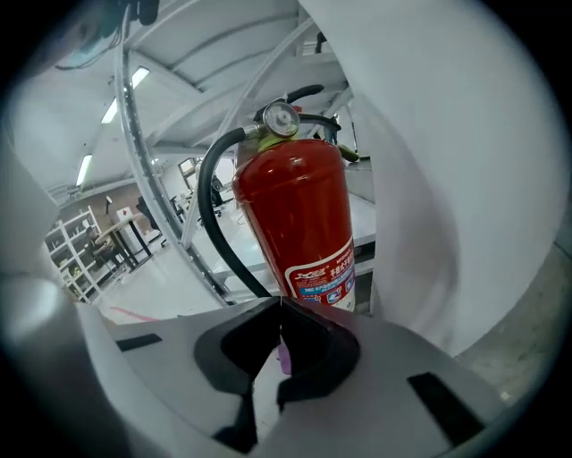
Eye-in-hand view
What depth would a depth sensor at the camera report for the labelled cylinder located at (299, 215)? I need it in inches. Return JSON.
Answer:
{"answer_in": 4.4}
What depth would a depth sensor at the camera report for point (326, 215)? I need it in inches. Return JSON.
Answer:
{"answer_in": 4.6}
What depth would a depth sensor at the camera report for point (247, 199)? I need it in inches. Return JSON.
Answer:
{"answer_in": 4.5}
What depth would a depth sensor at the camera report for point (385, 195)? I need it in inches. Return JSON.
Answer:
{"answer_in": 6.1}
What depth would a depth sensor at the camera report for point (203, 137)? I need it in inches. Return JSON.
Answer:
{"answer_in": 14.3}
What depth would a depth sensor at the camera report for point (293, 264)? I need it in inches. Return JSON.
Answer:
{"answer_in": 5.2}
